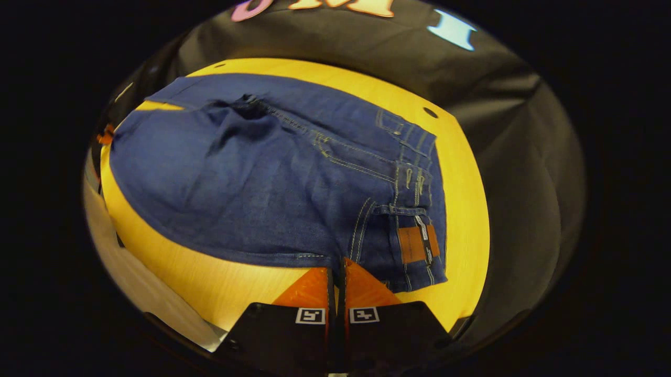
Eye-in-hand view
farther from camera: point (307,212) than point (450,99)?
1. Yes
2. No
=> 2. No
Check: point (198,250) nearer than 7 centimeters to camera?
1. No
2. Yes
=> 1. No
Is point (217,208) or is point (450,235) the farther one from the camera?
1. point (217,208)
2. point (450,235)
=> 2. point (450,235)
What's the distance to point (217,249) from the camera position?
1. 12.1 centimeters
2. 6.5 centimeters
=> 1. 12.1 centimeters
